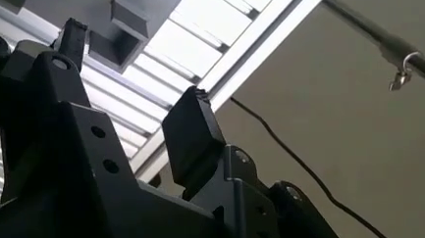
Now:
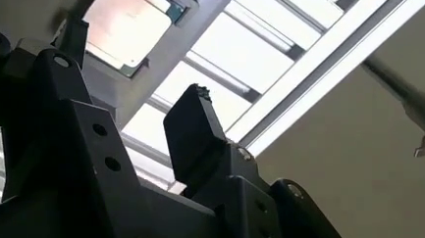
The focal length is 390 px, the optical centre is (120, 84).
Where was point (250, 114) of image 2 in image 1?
[251, 29]
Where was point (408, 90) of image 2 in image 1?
[384, 36]
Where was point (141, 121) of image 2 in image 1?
[165, 36]
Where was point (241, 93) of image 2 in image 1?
[245, 13]
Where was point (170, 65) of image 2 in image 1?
out of view
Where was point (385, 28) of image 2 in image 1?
out of view
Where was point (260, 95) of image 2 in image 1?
[258, 13]
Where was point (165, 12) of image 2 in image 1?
out of view
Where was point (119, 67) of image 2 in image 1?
out of view
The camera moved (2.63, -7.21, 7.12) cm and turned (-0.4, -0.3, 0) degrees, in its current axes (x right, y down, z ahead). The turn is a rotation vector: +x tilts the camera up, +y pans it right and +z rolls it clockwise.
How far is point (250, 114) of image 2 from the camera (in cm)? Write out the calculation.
In image 1: (251, 29)
Lens distortion: small
Without the rotation = (251, 29) rotated by (0.4, 0.3, 0) degrees = (253, 26)
Parallax in y = 26 − 114 = -88 px
Pixels from centre = 26 − 84 = -58 px
Depth = (focal length × move down − pixels from centre × move ahead) ÷ parallax = (390 × (-7.21) − (-58) × 7.12) ÷ (-88) = (-2811.9 − (-412.96)) ÷ (-88) = -2398.94 ÷ (-88) = 27.3 cm
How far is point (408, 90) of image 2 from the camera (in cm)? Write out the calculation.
In image 1: (384, 36)
Lens distortion: too large to triangulate
Estimated depth ≈ 42.4 cm
